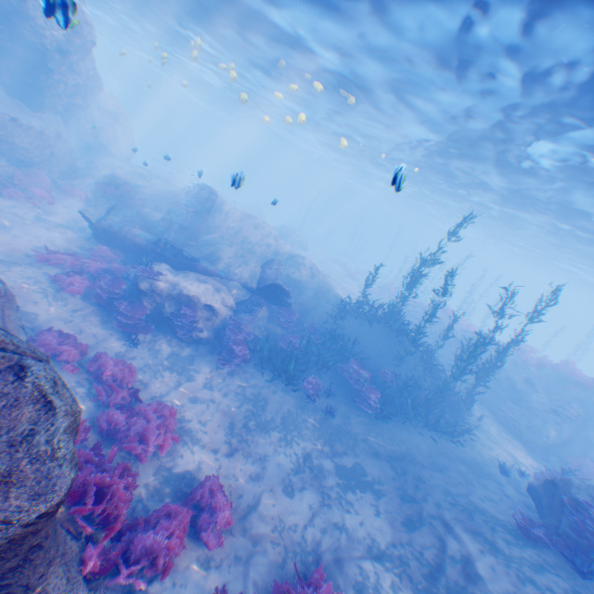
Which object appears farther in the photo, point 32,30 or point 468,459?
point 32,30

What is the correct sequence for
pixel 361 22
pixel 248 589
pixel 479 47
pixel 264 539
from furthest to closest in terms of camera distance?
pixel 361 22 > pixel 479 47 > pixel 264 539 > pixel 248 589

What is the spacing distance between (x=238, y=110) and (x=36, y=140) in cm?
3553

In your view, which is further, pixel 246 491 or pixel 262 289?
pixel 262 289

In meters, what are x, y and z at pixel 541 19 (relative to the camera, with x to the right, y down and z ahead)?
(6.31, -7.17, 7.66)

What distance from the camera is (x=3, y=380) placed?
3570 millimetres

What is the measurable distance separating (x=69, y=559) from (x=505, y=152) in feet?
70.7

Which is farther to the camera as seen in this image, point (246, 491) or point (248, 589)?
point (246, 491)

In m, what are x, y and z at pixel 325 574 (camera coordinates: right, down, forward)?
(0.59, 5.77, 6.18)

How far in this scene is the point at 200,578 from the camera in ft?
18.4

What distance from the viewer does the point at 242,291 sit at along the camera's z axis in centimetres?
1505

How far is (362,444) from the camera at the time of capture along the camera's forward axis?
1077 centimetres

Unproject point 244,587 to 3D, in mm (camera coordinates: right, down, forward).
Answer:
(-1016, 5619, 5754)

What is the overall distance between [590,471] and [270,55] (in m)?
28.3

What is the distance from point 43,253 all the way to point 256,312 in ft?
30.0

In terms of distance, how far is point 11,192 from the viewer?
14750 millimetres

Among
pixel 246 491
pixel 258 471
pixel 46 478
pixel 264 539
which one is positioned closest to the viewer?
pixel 46 478

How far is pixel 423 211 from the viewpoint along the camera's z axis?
1991 inches

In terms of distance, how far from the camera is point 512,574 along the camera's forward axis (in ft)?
21.7

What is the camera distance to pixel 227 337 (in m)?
13.0

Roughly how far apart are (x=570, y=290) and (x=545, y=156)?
58616mm

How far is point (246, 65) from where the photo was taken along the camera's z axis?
22.8 m

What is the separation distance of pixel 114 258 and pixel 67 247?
6.48 feet
